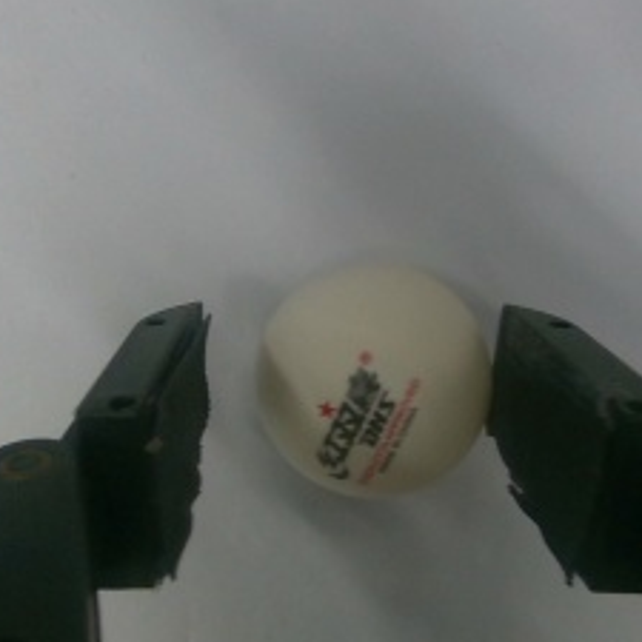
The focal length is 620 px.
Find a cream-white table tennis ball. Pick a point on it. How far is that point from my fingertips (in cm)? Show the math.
Where the fingertips would meet: at (336, 355), depth ≈ 11.2 cm
Cream-white table tennis ball: at (375, 360), depth ≈ 8.7 cm
Ahead = object depth - fingertip depth = 8.7 - 11.2 = -2.5 cm
Right of the fingertips ≈ 0.4 cm
Down from the fingertips ≈ -0.1 cm
Total distance = √(ahead² + right² + down²) = √((-2.5)² + 0.4² + (-0.1)²) = 2.5 cm
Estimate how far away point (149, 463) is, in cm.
7.0
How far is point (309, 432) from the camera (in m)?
0.09
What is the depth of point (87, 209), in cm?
12.6
